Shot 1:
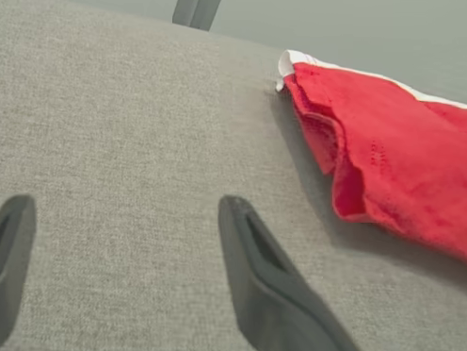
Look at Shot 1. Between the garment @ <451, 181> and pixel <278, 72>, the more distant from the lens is pixel <278, 72>.
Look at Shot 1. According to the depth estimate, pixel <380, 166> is 25 cm from the camera.
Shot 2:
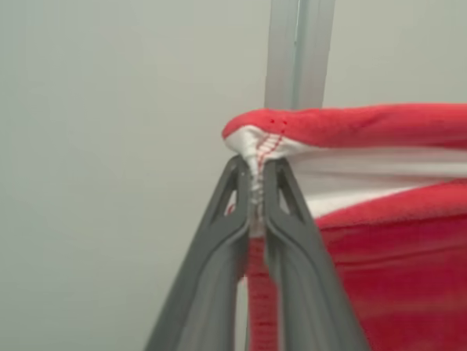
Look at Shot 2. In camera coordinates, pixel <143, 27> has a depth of 34 cm.
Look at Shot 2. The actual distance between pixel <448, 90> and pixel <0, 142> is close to 46 cm.
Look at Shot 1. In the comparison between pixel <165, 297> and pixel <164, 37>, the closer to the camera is pixel <165, 297>.
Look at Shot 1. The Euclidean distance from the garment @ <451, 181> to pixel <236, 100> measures 13 cm.
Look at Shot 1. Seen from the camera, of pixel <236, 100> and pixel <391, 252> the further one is pixel <236, 100>.
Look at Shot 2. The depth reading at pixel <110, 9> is 33 cm.
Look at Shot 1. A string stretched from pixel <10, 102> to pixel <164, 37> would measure 18 cm.
